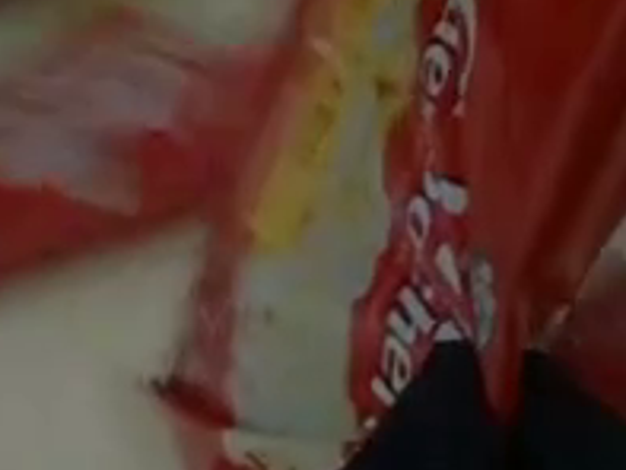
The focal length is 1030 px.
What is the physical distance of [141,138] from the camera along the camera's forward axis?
0.28 metres

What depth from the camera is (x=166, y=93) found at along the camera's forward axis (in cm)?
28.3

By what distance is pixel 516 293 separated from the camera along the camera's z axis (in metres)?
0.10

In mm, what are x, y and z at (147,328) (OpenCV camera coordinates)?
(-43, 25, 276)

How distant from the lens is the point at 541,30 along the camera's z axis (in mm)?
98

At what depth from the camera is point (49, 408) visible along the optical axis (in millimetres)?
281

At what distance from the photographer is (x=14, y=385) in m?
0.28

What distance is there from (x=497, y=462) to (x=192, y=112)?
8.29 inches

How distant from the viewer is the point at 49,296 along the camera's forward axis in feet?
0.94

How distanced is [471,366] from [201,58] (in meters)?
0.20

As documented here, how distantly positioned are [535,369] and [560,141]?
0.072 ft

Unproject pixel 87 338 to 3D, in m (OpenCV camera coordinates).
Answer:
(-0.059, 0.027, 0.281)

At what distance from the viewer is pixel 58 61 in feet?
0.96

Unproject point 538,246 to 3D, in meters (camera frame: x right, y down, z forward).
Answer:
(0.022, 0.001, 0.096)

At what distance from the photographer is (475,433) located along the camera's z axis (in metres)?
0.08
